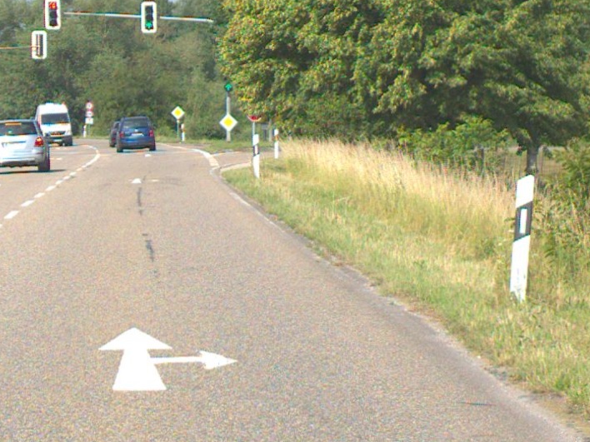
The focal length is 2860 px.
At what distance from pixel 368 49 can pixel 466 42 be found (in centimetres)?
258

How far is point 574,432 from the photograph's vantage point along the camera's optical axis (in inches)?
543

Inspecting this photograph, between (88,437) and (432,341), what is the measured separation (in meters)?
5.85

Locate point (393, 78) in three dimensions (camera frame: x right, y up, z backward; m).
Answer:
(2.60, 3.74, -75.52)

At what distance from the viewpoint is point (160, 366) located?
17.1 meters

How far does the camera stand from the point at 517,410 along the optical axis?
14663mm

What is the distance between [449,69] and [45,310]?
5362 centimetres

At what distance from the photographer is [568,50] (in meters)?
76.9

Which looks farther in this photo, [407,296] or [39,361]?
[407,296]

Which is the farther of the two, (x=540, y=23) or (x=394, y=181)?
(x=540, y=23)

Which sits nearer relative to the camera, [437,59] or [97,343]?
[97,343]

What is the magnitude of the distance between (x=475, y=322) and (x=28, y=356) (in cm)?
329

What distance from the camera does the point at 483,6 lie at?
258 ft

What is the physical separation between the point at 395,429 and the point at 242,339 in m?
5.32

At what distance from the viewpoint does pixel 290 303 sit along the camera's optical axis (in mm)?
22605

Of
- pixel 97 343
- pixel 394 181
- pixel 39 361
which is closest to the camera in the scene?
pixel 39 361

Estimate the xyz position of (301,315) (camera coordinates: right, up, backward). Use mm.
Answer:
(47, -692, -21240)

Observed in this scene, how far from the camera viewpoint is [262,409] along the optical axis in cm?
1467

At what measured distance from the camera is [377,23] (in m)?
76.2

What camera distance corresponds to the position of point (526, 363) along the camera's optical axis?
16789 millimetres

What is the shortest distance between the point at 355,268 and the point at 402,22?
160ft

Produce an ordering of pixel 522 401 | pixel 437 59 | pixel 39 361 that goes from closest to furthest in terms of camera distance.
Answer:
pixel 522 401
pixel 39 361
pixel 437 59

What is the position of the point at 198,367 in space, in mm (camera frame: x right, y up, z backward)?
(-576, -871, -17101)
